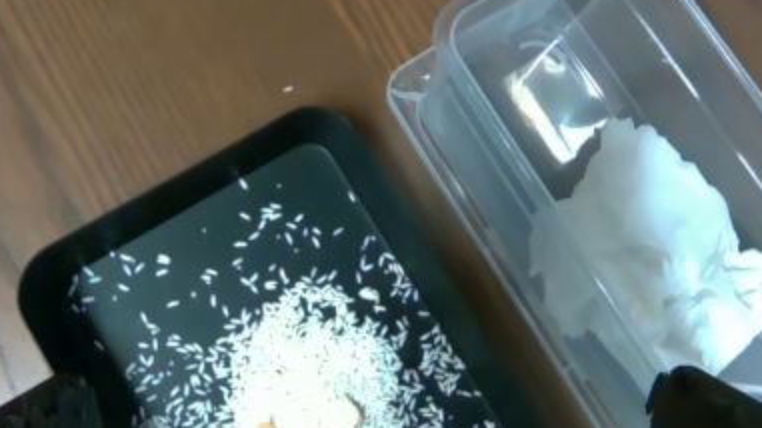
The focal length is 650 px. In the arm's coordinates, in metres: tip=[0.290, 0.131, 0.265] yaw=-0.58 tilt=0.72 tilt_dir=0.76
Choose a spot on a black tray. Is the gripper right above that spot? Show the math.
Black tray: at (83, 333)
Going straight down, the gripper lands at: (271, 350)
Gap right in the picture ≈ -0.100 m
Gap up in the picture ≈ 0.009 m
Picture right, in the arm's axes = (cos(yaw), sin(yaw)) = (cos(-0.58), sin(-0.58)) = (0.836, -0.548)
Picture up, in the arm's axes = (-sin(yaw), cos(yaw)) = (0.548, 0.836)
Move = gap right × picture right + gap up × picture up = -0.100 × (0.836, -0.548) + 0.009 × (0.548, 0.836) = (-0.079, 0.062) m
Goal = tip + move = (0.290, 0.131) + (-0.079, 0.062) = (0.211, 0.193) m
Distance to move = √((-0.079)² + 0.062²) = 0.100 m
Lined up (within 0.02 m)? 0.100 ≥ 0.02, so no
